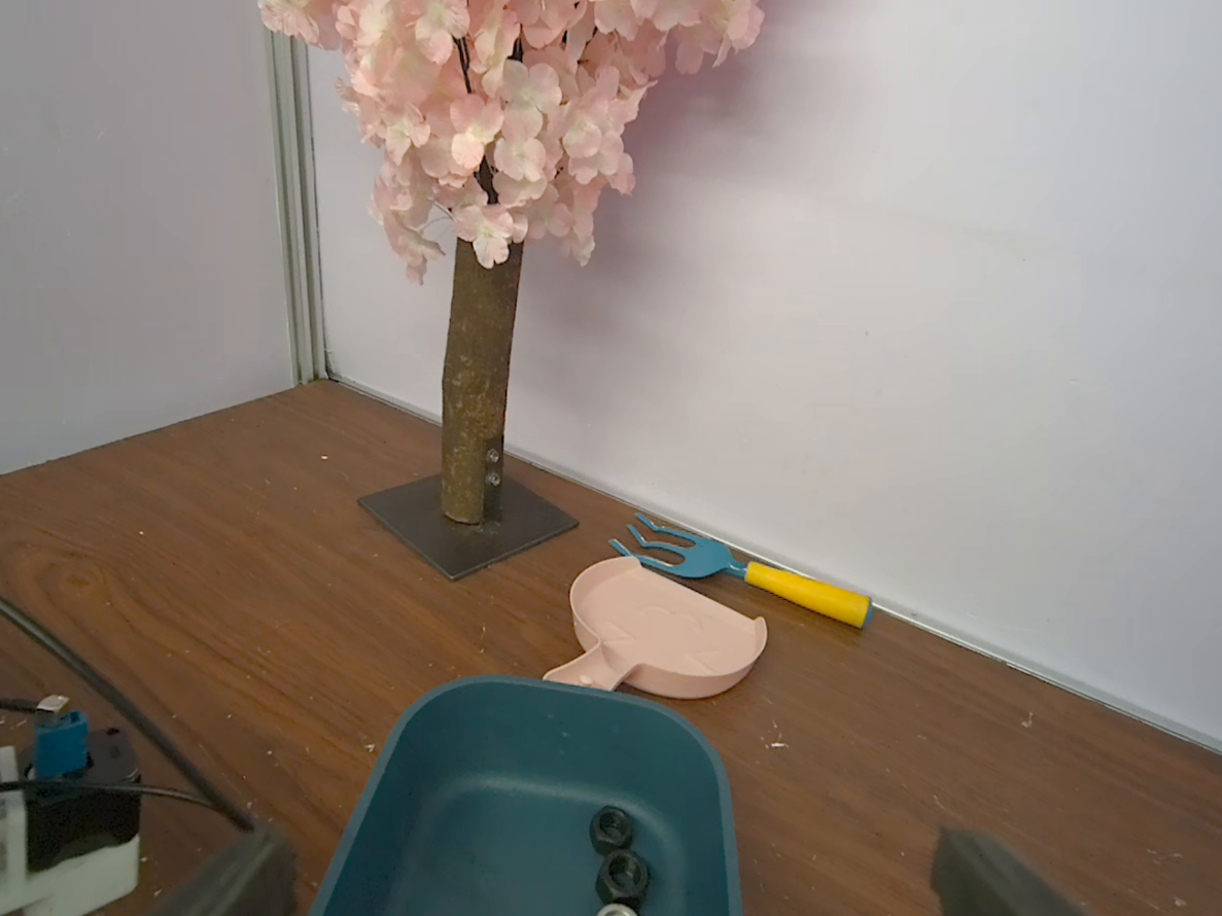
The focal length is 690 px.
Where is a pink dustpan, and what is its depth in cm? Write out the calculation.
Position in the image: (660, 638)
Opposite edges: (574, 614), (751, 666)
Size in the image = sqrt((751 - 574)^2 + (666 - 614)^2) = 184 px
Physical size ≈ 14.1 cm
Distance from the camera = focal length * physical size / size in the image = 690 * 14.1 / 184 = 52.9 cm
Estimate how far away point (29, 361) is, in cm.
65.0
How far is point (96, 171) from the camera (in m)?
0.654
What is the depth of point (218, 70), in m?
0.721
